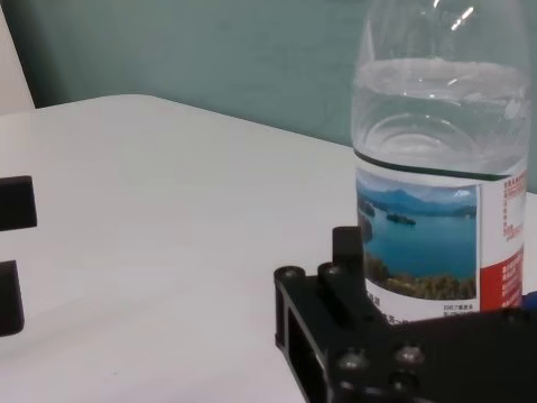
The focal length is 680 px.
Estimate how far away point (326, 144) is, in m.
0.679
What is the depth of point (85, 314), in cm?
38.0
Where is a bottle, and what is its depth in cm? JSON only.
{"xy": [443, 99], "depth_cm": 21.6}
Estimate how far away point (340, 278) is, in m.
0.145
